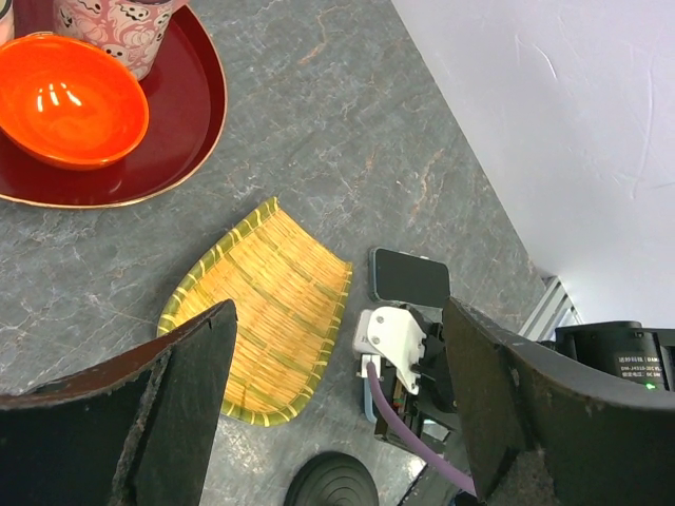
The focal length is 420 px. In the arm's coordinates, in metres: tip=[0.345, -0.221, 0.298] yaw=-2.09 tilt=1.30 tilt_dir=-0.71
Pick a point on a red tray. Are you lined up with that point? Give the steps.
Red tray: at (184, 86)
Where the gripper would land if it went straight down: (167, 368)
Offset right in the image ≈ -0.028 m, after correcting for the viewing angle (in raw pixels, the point is right of the landing spot)
Offset up in the image ≈ 0.295 m
Image right, in the arm's axes = (cos(yaw), sin(yaw)) = (cos(-2.09), sin(-2.09)) = (-0.496, -0.868)
Image up, in the arm's axes = (-sin(yaw), cos(yaw)) = (0.868, -0.496)
Move = offset right × image right + offset up × image up = -0.028 × (-0.496, -0.868) + 0.295 × (0.868, -0.496) = (0.270, -0.122) m
Target = tip + move = (0.345, -0.221) + (0.270, -0.122) = (0.615, -0.343) m
Distance to move = √(0.270² + (-0.122)²) = 0.296 m
Lined up (within 0.02 m)? 0.296 ≥ 0.02, so no
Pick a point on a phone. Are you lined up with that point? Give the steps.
Phone: at (402, 276)
Where the gripper would land if it went straight down: (167, 368)
Offset right in the image ≈ 0.285 m
Offset up in the image ≈ 0.135 m
Image right, in the arm's axes = (cos(yaw), sin(yaw)) = (cos(-2.09), sin(-2.09)) = (-0.496, -0.868)
Image up, in the arm's axes = (-sin(yaw), cos(yaw)) = (0.868, -0.496)
Move = offset right × image right + offset up × image up = 0.285 × (-0.496, -0.868) + 0.135 × (0.868, -0.496) = (-0.024, -0.314) m
Target = tip + move = (0.345, -0.221) + (-0.024, -0.314) = (0.321, -0.535) m
Distance to move = √((-0.024)² + (-0.314)²) = 0.315 m
Lined up (within 0.02 m)? 0.315 ≥ 0.02, so no
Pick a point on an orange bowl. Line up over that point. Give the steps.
Orange bowl: at (74, 108)
Where the gripper would land if it went straight down: (167, 368)
Offset right in the image ≈ -0.114 m
Offset up in the image ≈ 0.206 m
Image right, in the arm's axes = (cos(yaw), sin(yaw)) = (cos(-2.09), sin(-2.09)) = (-0.496, -0.868)
Image up, in the arm's axes = (-sin(yaw), cos(yaw)) = (0.868, -0.496)
Move = offset right × image right + offset up × image up = -0.114 × (-0.496, -0.868) + 0.206 × (0.868, -0.496) = (0.235, -0.003) m
Target = tip + move = (0.345, -0.221) + (0.235, -0.003) = (0.580, -0.224) m
Distance to move = √(0.235² + (-0.003)²) = 0.235 m
Already lined up (within 0.02 m)? 0.235 ≥ 0.02, so no
